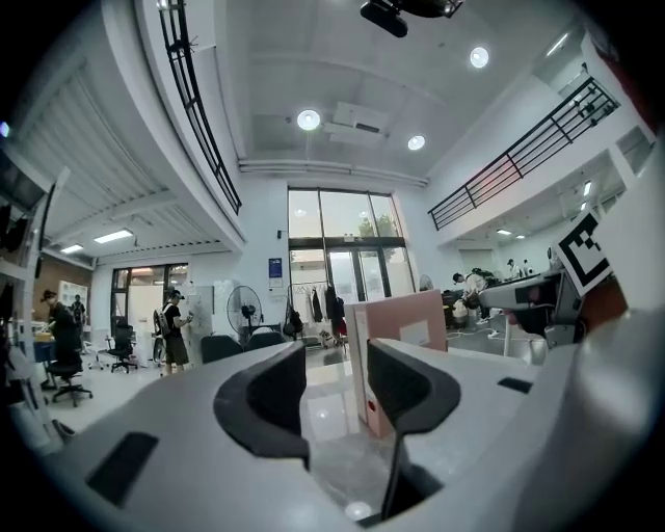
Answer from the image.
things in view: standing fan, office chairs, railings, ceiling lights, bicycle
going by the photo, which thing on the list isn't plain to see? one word bicycle
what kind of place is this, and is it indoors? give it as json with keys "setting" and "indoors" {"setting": "large open workspace with upper-level railings", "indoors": true}
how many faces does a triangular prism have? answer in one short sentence a triangular prism has five faces.
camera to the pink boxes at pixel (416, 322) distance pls 32 cm
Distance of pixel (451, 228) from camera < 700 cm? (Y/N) Y
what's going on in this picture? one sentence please a gripper with dark jaws is in front of a pink, box-like object in a bright, high-ceilinged workspace with people, chairs and a standing fan in the background.
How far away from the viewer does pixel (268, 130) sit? 333 cm
